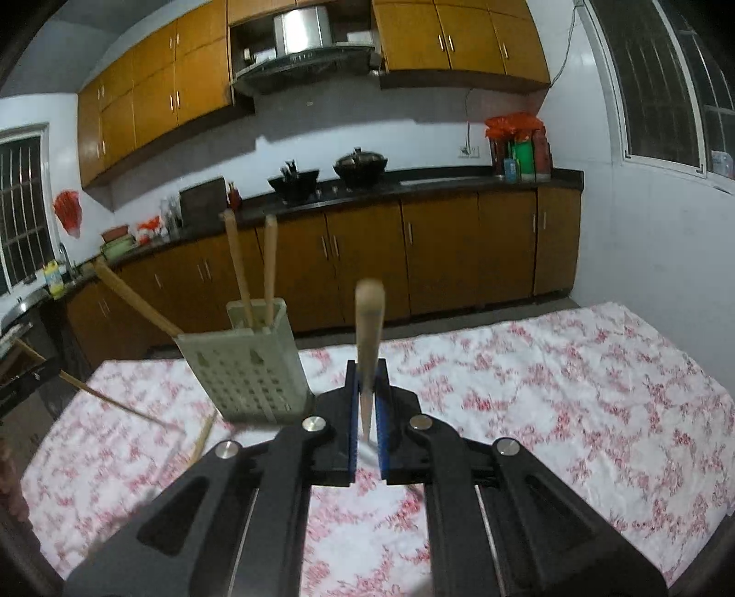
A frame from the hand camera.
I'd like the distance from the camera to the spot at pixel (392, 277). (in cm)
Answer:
151.7 cm
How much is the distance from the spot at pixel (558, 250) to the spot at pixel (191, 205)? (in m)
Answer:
2.581 m
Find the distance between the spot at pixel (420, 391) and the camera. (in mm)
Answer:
350 mm
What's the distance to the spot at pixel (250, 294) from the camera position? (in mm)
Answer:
1532 mm
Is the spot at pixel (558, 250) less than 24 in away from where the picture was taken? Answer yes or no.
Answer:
no
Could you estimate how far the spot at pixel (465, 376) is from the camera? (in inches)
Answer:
14.1 in
